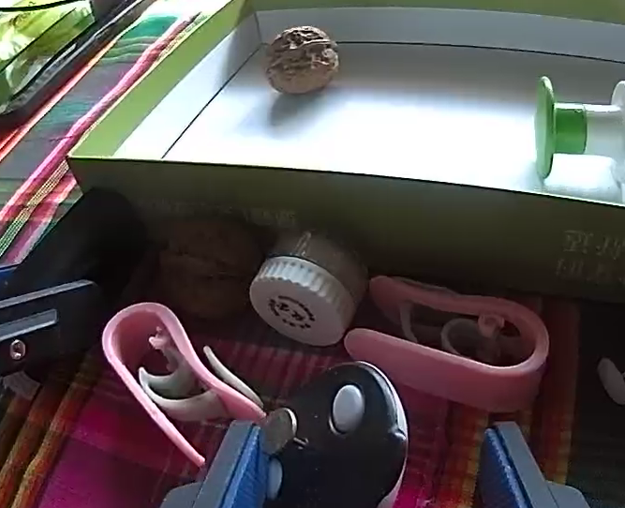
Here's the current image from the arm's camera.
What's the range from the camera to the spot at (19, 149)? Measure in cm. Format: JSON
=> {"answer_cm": 27.2}
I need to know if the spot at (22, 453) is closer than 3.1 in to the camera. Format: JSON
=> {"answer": false}
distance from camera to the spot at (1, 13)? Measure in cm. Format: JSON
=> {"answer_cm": 35.2}
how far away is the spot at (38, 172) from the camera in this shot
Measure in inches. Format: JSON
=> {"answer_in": 9.8}
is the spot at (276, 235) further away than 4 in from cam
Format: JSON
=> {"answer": true}
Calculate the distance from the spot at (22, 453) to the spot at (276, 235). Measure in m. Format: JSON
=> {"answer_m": 0.098}
